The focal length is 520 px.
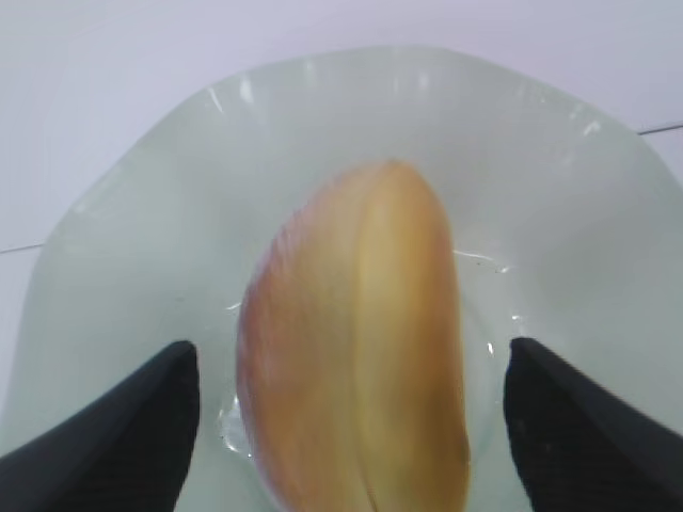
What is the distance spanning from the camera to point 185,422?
11.0 centimetres

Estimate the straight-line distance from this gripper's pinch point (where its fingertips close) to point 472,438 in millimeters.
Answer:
87

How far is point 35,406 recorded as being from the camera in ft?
0.50

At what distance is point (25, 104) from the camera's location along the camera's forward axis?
246mm

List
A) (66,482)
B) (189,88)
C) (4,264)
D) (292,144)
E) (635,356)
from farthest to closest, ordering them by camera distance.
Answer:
(189,88)
(4,264)
(292,144)
(635,356)
(66,482)

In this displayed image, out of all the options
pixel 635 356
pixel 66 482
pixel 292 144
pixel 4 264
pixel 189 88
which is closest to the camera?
pixel 66 482

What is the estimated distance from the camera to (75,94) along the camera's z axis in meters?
0.25

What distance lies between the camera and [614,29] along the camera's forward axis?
0.24 m

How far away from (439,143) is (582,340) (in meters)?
0.09

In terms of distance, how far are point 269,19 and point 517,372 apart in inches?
8.14

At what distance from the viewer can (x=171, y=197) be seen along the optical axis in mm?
179

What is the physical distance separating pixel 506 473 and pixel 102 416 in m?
0.14

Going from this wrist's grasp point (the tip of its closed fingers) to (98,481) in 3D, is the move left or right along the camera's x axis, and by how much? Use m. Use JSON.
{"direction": "left", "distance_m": 0.037}

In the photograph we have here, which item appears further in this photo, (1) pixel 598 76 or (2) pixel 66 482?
(1) pixel 598 76

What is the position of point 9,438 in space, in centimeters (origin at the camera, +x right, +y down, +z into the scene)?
(-9.4, 5.6, 14.9)

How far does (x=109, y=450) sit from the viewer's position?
0.08 metres

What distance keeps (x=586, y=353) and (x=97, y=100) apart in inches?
9.05

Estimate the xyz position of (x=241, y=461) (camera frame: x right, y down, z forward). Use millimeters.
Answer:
(-35, 77, 182)

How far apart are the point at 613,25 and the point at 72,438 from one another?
0.26 metres

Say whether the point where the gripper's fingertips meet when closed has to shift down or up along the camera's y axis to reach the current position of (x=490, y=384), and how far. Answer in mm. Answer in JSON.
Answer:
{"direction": "down", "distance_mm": 21}

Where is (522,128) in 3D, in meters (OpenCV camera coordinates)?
(0.063, -0.038, 0.184)

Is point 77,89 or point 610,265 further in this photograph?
point 77,89

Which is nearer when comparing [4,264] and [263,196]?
[263,196]

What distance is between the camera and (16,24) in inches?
10.28

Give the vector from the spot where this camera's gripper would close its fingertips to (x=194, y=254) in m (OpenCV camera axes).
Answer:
(-0.054, -0.026, 0.065)

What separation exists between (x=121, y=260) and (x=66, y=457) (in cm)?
10.6

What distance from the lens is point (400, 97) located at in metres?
0.19
